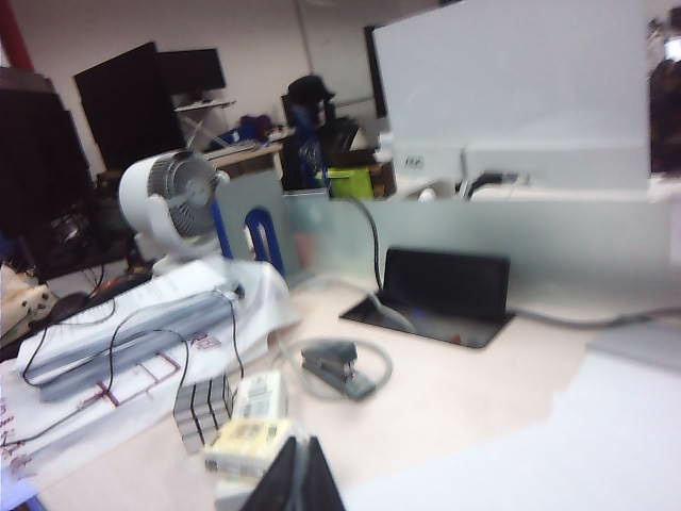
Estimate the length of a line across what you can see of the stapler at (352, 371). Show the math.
Real span ≈ 9.7 cm
Edges: (314, 346), (375, 386)
Span in pixels = √((375 - 314)² + (386 - 346)²) = 73 px
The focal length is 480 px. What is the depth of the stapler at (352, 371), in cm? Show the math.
Depth = focal length × real span / span in pixels = 480 × 9.7 / 73 = 63.8 cm
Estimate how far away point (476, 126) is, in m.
0.865
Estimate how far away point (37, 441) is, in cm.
60.5
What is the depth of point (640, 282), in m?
0.613
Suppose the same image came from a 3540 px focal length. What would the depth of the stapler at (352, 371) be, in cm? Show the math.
Depth = focal length × real span / span in pixels = 3540 × 9.7 / 73 = 470.4 cm
